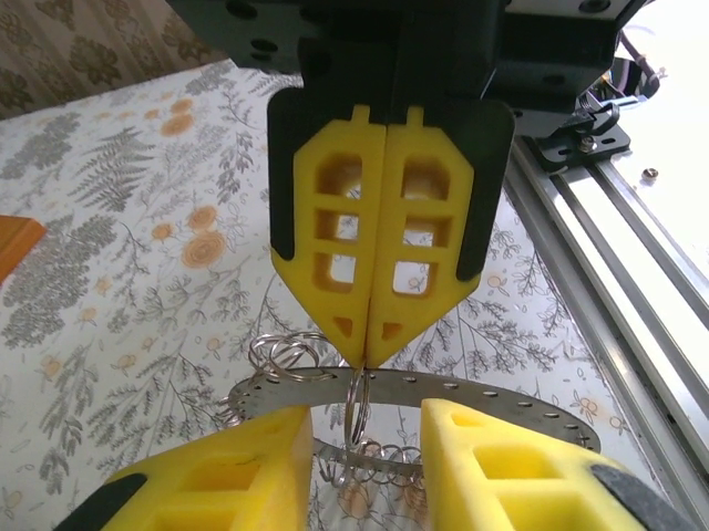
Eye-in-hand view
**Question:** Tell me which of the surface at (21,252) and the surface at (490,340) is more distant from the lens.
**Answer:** the surface at (21,252)

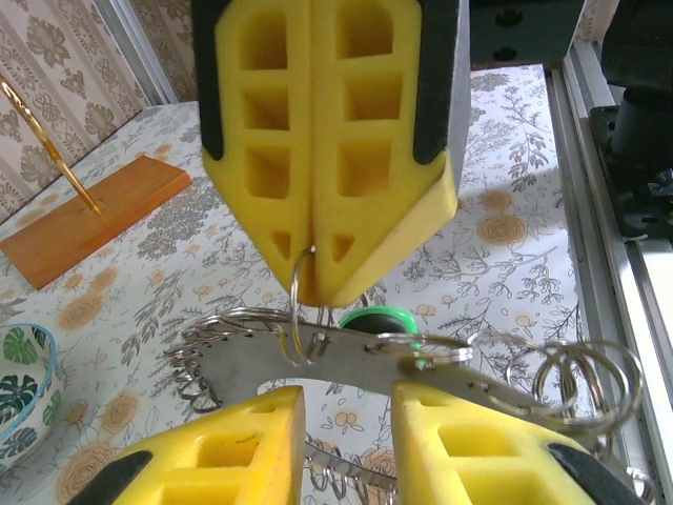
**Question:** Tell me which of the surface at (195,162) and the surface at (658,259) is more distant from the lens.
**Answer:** the surface at (195,162)

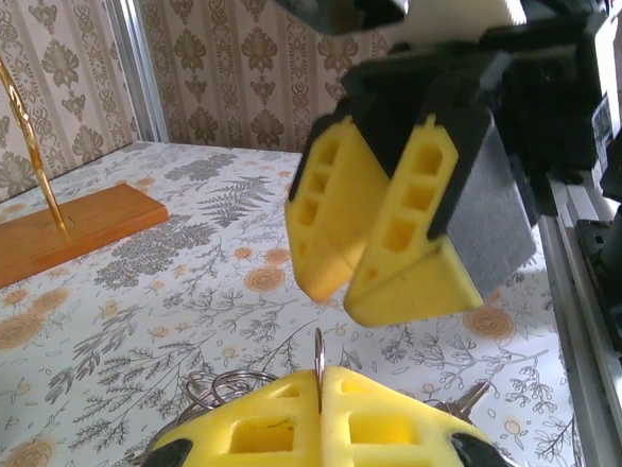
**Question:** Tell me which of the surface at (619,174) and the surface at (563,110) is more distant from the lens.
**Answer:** the surface at (619,174)

